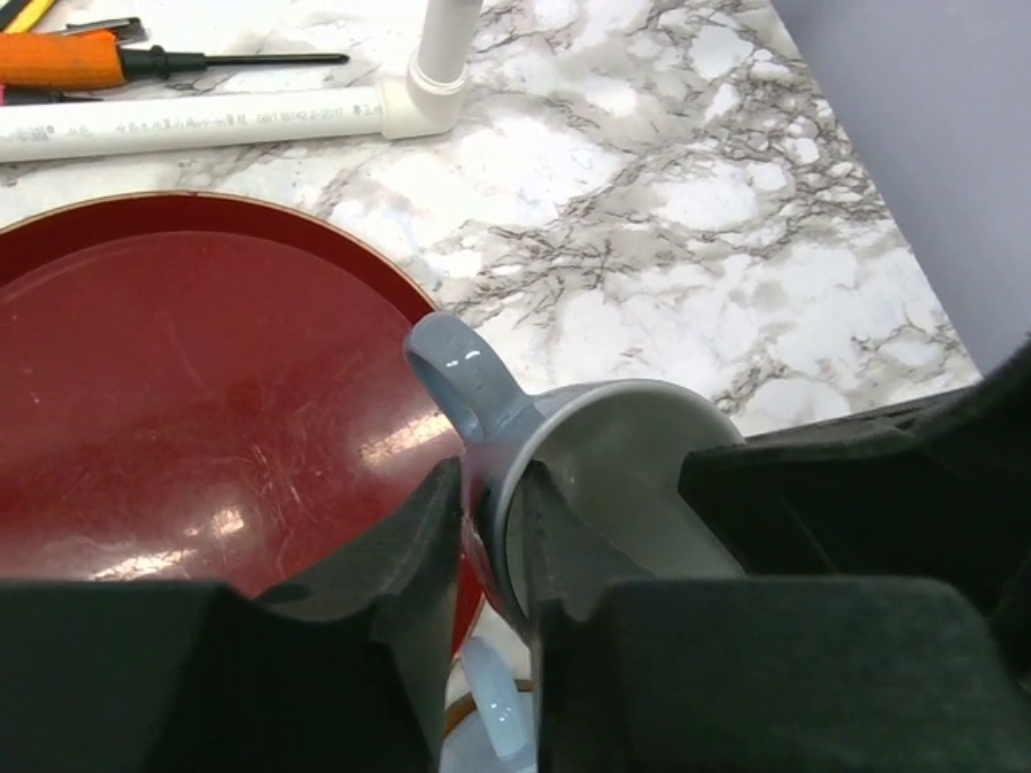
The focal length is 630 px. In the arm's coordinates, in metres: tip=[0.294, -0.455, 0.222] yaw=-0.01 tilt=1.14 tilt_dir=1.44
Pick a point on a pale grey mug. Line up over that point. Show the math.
Pale grey mug: pixel (614, 442)
Where the gripper would land: (492, 474)
Offset right in the image ≈ 0.035 m
Offset up in the image ≈ 0.010 m
Image right, in the arm's axes = (cos(yaw), sin(yaw)) = (cos(-0.01), sin(-0.01)) = (1.000, -0.010)
Image up, in the arm's axes = (-sin(yaw), cos(yaw)) = (0.010, 1.000)
Move = offset right · image right + offset up · image up = 0.035 · (1.000, -0.010) + 0.010 · (0.010, 1.000) = (0.035, 0.010) m
Target = tip + move = (0.294, -0.455) + (0.035, 0.010) = (0.329, -0.445) m
Distance to move = √(0.035² + 0.010²) = 0.036 m
Lined up already (within 0.02 m)? 0.036 ≥ 0.02, so no
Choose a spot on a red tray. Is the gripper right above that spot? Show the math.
Red tray: pixel (216, 414)
Where the gripper would land: (492, 474)
Offset right in the image ≈ -0.101 m
Offset up in the image ≈ 0.052 m
Image right, in the arm's axes = (cos(yaw), sin(yaw)) = (cos(-0.01), sin(-0.01)) = (1.000, -0.010)
Image up, in the arm's axes = (-sin(yaw), cos(yaw)) = (0.010, 1.000)
Move = offset right · image right + offset up · image up = -0.101 · (1.000, -0.010) + 0.052 · (0.010, 1.000) = (-0.100, 0.053) m
Target = tip + move = (0.294, -0.455) + (-0.100, 0.053) = (0.194, -0.402) m
Distance to move = √((-0.100)² + 0.053²) = 0.113 m
Lined up (within 0.02 m)? 0.113 ≥ 0.02, so no
